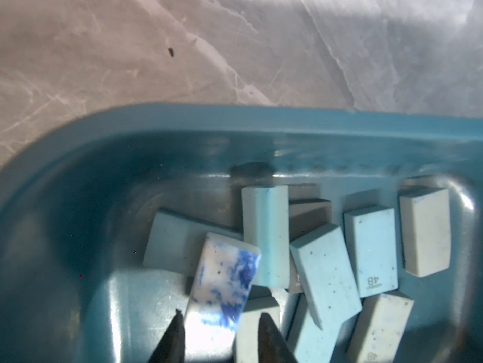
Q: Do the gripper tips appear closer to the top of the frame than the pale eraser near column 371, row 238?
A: No.
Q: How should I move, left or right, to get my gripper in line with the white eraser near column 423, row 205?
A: Right, no doubt.
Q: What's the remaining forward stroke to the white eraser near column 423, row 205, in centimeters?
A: 5.0 centimeters more.
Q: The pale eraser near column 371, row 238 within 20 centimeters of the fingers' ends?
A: yes
